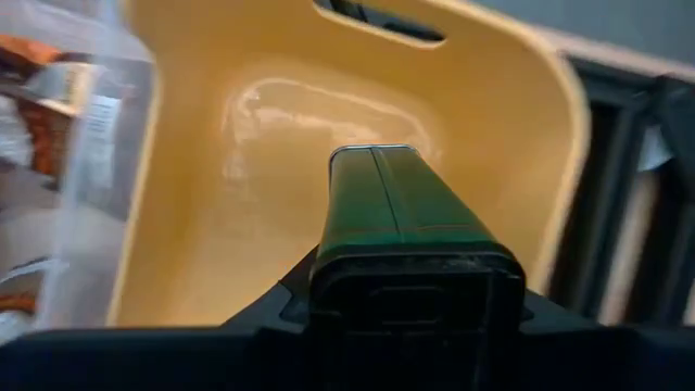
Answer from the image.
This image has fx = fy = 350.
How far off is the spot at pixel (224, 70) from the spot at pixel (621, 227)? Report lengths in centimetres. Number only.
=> 25.0
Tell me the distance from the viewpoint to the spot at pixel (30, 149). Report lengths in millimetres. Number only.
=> 172
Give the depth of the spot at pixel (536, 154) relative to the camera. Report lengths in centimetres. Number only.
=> 14.2
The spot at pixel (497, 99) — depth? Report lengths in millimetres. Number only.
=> 151
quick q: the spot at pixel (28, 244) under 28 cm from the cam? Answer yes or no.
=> yes
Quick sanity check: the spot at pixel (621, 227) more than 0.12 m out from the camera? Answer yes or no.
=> yes
